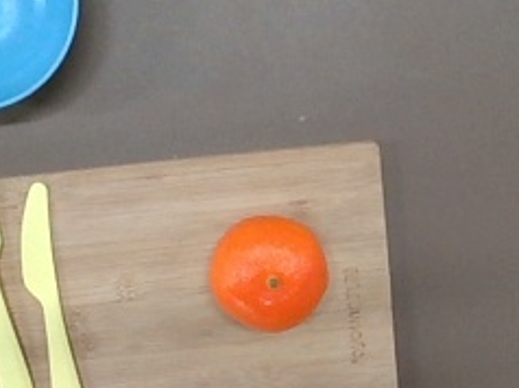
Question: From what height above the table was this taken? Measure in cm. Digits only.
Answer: 57.8

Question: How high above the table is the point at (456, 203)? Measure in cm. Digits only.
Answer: 0.0

